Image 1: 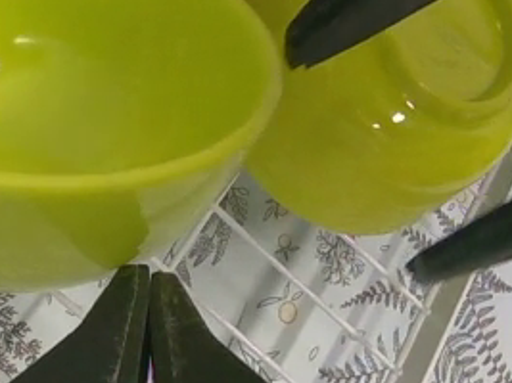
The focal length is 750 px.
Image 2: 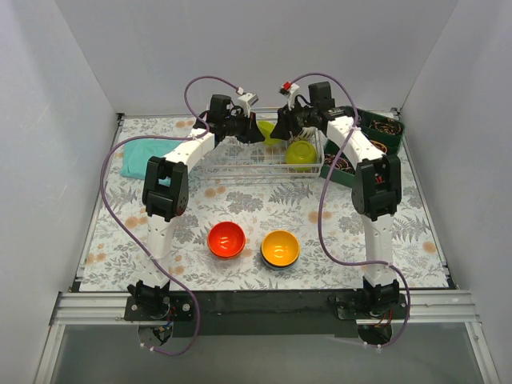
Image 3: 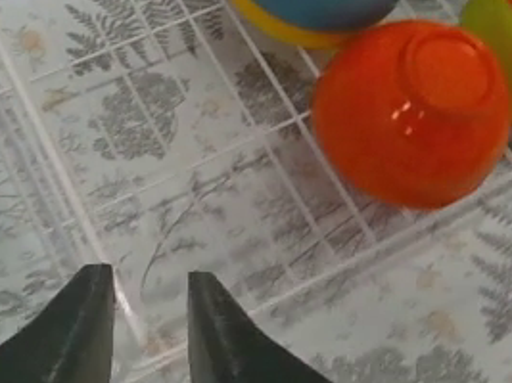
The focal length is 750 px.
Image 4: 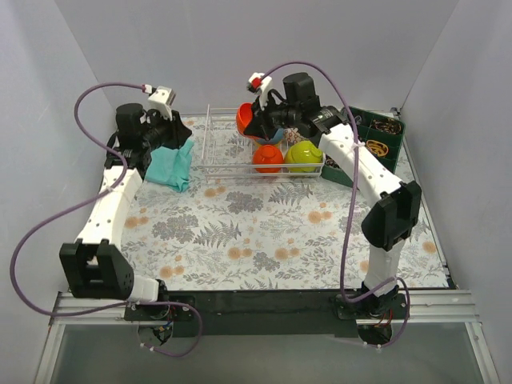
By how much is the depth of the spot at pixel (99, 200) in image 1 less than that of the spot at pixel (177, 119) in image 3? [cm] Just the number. 34.7
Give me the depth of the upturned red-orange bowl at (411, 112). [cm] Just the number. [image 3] 39.5
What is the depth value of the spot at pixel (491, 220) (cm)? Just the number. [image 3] 49.6
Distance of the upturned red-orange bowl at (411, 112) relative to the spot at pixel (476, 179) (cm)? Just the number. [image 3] 5.5
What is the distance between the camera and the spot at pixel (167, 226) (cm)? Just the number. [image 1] 13.7
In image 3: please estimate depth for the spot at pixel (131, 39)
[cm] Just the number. 47.8
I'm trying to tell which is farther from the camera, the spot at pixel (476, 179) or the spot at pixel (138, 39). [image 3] spot at pixel (138, 39)
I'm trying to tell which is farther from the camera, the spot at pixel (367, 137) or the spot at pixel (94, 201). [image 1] spot at pixel (367, 137)
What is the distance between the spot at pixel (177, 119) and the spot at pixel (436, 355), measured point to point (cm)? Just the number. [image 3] 20.7
